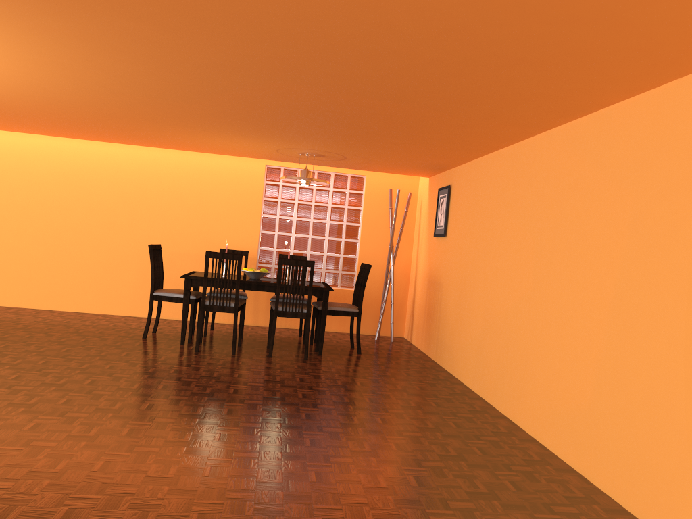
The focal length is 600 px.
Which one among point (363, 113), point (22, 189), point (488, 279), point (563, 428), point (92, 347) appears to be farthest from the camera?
point (22, 189)

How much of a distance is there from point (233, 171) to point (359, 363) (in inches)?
103

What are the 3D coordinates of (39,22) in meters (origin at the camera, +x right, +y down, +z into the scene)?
(-1.22, -0.94, 2.38)

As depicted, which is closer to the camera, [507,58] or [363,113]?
[507,58]

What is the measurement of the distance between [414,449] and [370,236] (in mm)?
3797

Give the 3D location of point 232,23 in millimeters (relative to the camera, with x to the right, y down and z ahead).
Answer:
(-412, -860, 2182)

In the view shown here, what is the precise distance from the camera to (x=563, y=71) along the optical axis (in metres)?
2.37

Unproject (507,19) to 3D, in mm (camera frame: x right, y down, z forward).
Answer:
(515, -765, 1908)

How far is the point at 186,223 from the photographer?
6268 millimetres

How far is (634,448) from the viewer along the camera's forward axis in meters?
2.39

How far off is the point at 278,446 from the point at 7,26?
214 cm

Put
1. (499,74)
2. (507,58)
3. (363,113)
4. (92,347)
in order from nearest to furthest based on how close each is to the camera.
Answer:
1. (507,58)
2. (499,74)
3. (363,113)
4. (92,347)

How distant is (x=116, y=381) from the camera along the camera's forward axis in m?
3.61

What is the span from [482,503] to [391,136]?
8.19 feet

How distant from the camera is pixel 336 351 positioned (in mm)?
5347

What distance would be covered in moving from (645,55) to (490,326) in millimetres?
2275

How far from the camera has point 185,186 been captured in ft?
20.5

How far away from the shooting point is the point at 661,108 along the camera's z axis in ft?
7.92

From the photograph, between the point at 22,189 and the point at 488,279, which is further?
the point at 22,189

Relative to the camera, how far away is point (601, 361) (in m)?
2.68

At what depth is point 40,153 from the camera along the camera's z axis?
6.08m

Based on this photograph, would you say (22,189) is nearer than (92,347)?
No

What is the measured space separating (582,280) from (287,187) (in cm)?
401
